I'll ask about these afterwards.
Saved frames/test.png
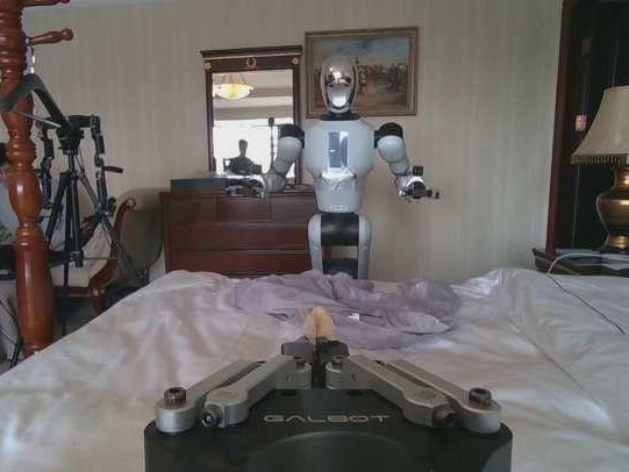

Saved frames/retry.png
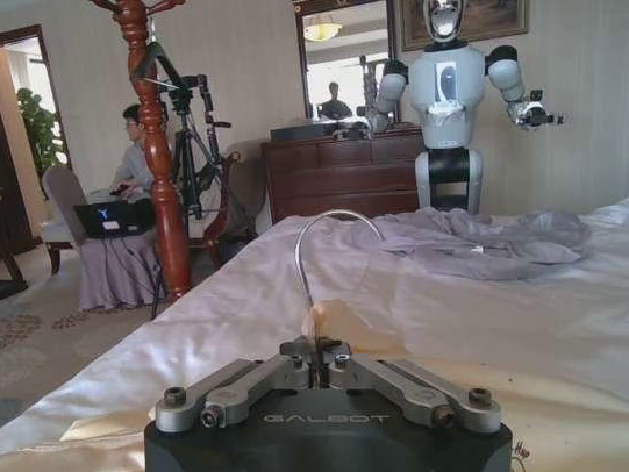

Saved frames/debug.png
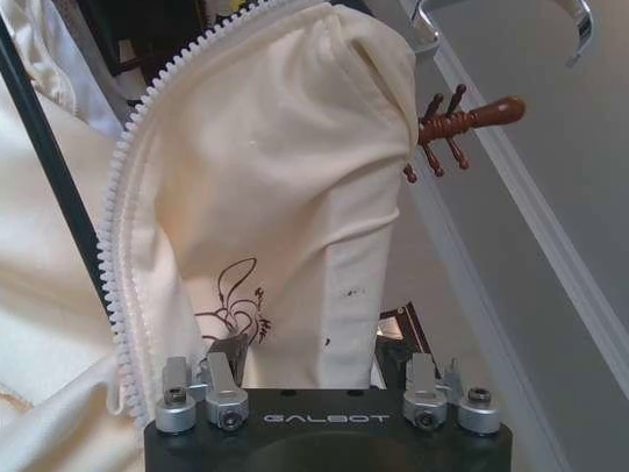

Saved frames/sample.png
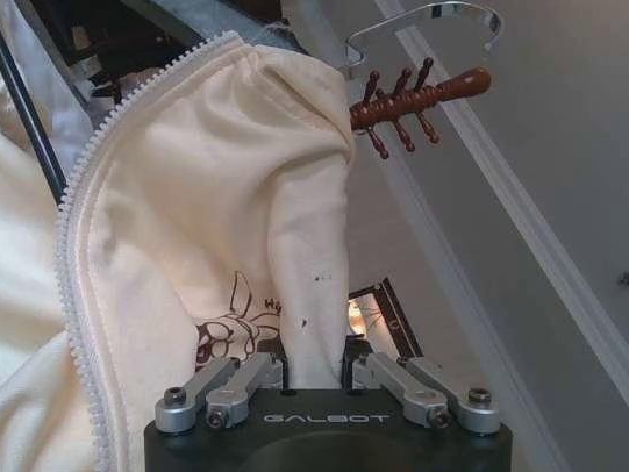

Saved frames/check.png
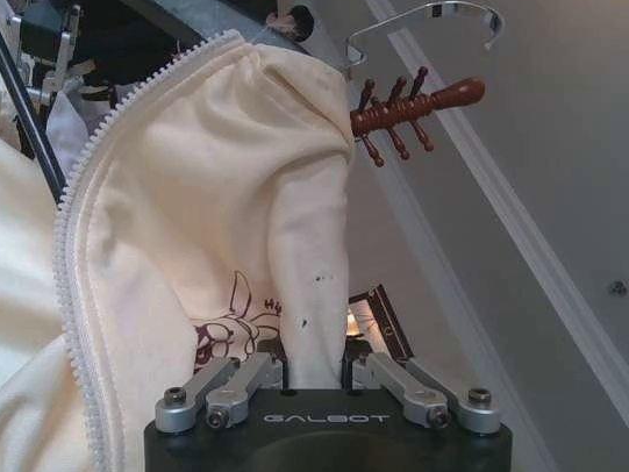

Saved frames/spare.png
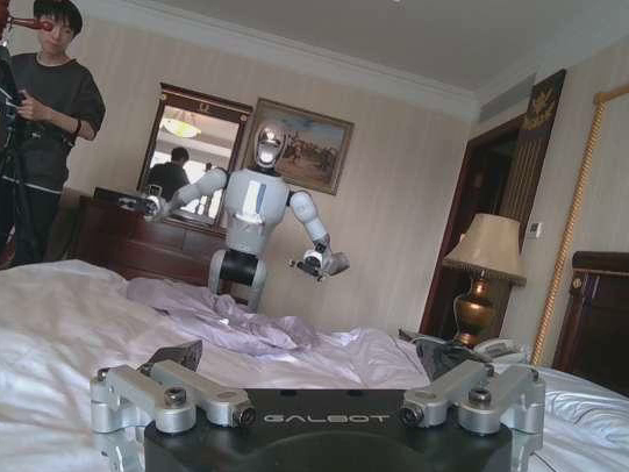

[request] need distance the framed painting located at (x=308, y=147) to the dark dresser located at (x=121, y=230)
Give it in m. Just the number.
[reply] 1.58
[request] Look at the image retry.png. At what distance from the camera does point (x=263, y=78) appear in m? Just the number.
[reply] 3.56
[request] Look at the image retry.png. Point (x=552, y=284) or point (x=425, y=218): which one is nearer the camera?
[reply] point (x=552, y=284)
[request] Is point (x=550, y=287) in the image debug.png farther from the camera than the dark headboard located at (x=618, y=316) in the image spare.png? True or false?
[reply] True
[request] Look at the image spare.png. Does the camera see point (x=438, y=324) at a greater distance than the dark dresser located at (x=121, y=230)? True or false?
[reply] True
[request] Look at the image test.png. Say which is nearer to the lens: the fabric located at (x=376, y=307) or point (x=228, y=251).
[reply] fabric located at (x=376, y=307)
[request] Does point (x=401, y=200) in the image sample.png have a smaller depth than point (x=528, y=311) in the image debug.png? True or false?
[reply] False
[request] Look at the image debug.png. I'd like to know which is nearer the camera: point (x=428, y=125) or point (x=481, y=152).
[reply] point (x=428, y=125)
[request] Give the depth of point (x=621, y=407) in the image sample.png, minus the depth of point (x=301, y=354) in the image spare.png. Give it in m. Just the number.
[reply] 1.28
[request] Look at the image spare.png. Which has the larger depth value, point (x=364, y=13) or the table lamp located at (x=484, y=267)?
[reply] point (x=364, y=13)
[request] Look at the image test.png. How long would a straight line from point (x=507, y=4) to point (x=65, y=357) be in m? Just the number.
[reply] 3.50
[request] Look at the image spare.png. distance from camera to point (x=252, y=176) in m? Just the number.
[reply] 2.07
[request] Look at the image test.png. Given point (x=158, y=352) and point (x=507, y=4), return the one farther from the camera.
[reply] point (x=507, y=4)
